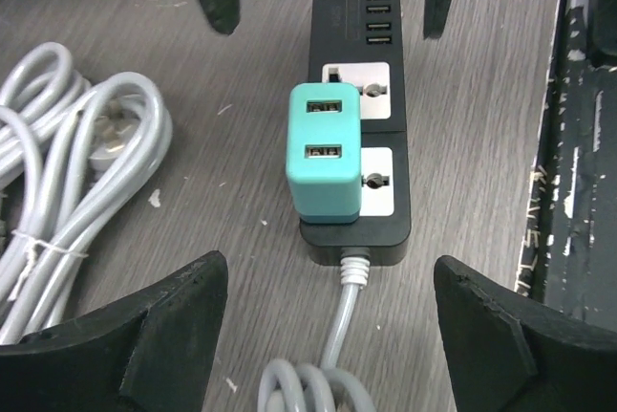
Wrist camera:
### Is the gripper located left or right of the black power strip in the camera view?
left

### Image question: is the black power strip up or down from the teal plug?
up

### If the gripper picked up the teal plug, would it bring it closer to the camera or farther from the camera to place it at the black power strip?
farther

